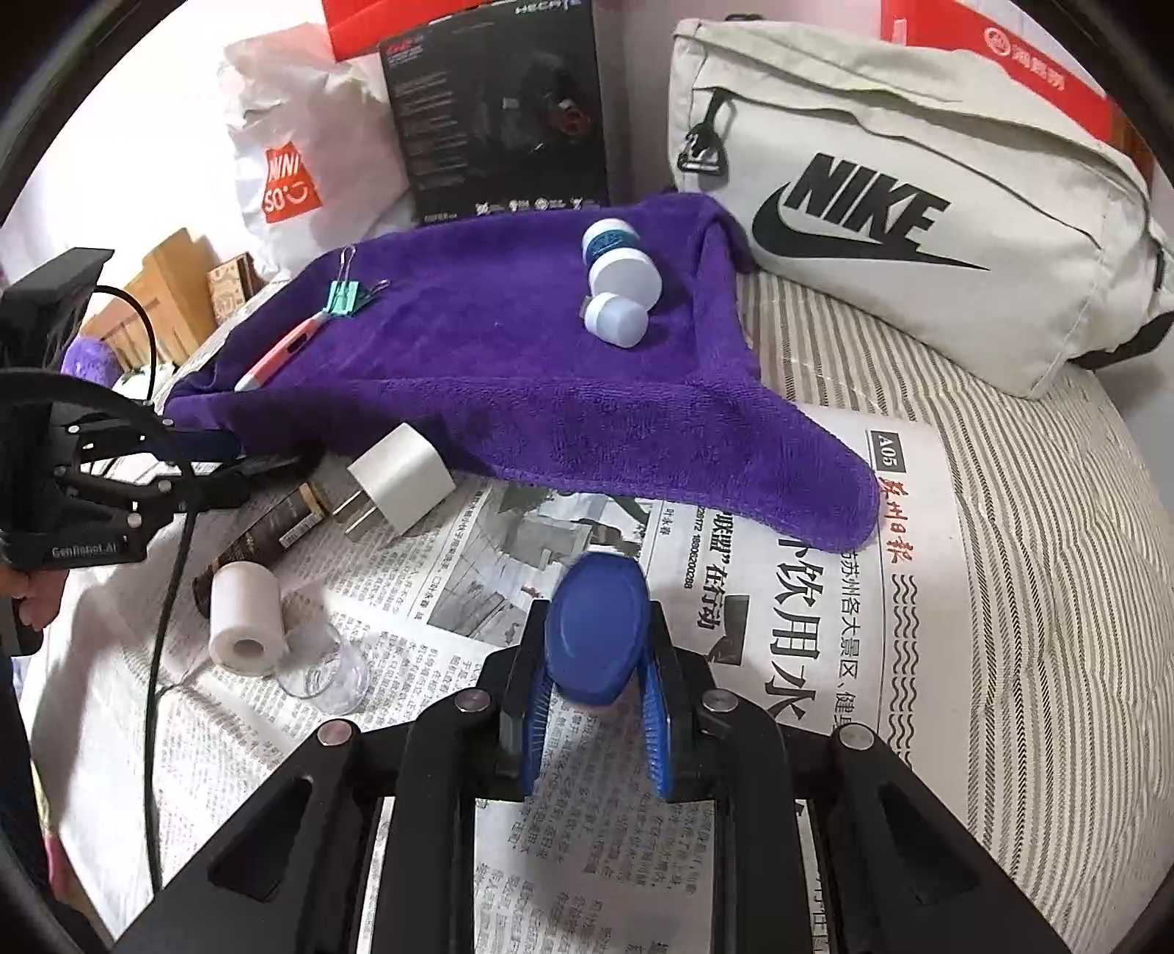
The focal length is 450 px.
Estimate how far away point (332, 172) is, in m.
0.29
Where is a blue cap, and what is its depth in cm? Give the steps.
Location: (596, 621)
Edges: (546, 620), (646, 637)
Apparent span = sqrt((646 - 546)^2 + (637 - 620)^2) = 101 px
True span: about 2.2 cm
Distance from the camera = focal length * true span / apparent span = 450 * 2.2 / 101 = 9.8 cm
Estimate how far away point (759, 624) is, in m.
0.12
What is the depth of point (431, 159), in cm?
32.7
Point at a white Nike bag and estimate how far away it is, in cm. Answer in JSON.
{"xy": [907, 183], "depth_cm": 15.2}
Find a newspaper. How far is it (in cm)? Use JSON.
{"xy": [593, 866], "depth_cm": 8.2}
